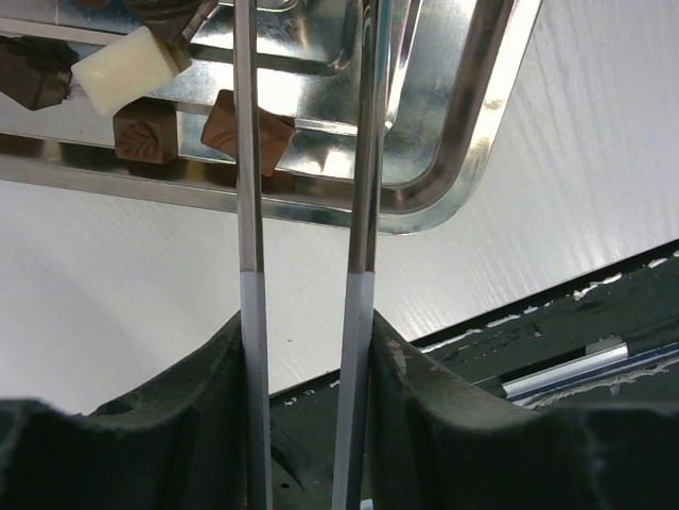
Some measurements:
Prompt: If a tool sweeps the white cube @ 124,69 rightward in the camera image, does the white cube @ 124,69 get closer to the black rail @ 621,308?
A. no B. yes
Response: B

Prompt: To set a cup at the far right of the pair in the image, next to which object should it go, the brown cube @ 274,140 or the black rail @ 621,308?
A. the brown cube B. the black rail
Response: B

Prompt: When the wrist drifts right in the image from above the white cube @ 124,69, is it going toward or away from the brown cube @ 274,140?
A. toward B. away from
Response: A

